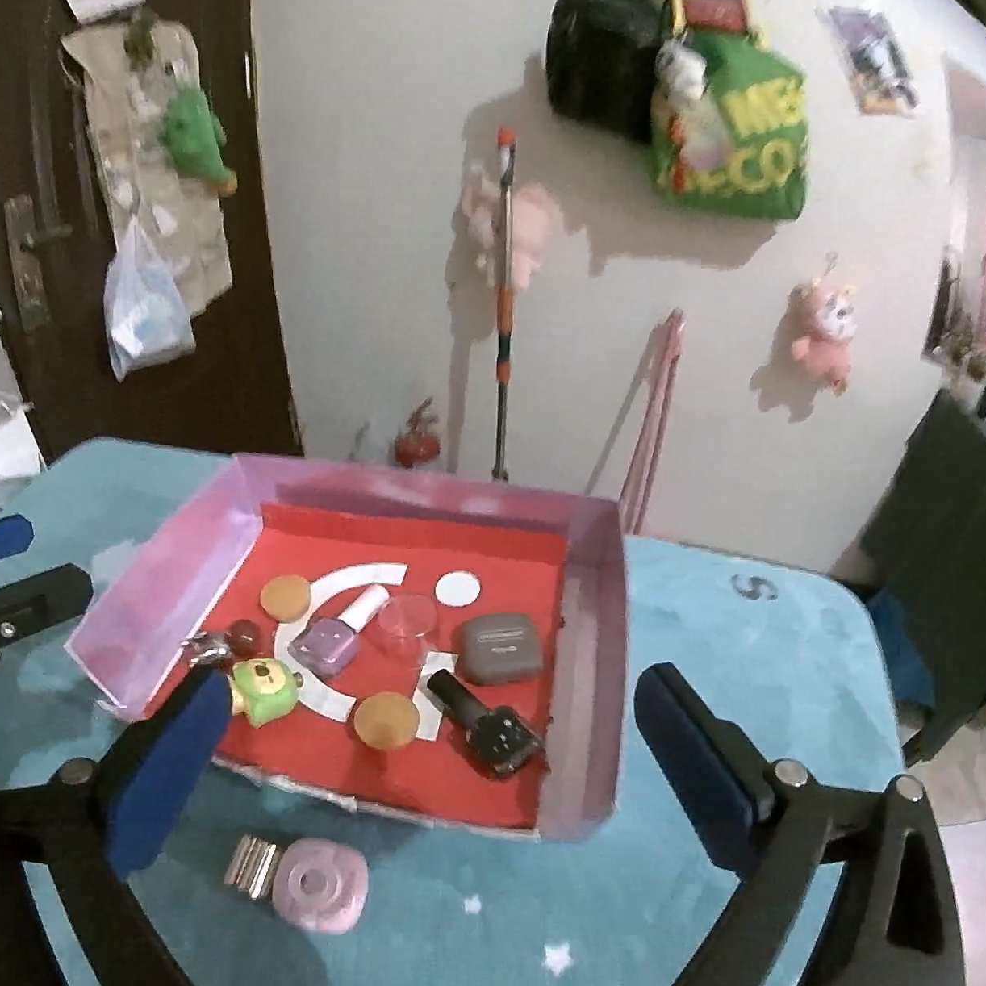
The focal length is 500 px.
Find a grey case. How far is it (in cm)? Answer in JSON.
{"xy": [499, 651], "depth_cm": 29.8}
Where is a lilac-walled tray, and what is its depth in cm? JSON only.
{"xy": [592, 613], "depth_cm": 34.0}
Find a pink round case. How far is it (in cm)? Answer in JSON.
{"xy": [319, 896], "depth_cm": 18.4}
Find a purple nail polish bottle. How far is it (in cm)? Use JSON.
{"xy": [327, 643], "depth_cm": 30.8}
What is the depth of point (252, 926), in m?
0.183
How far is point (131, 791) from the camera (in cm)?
6.2
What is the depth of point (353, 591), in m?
0.369
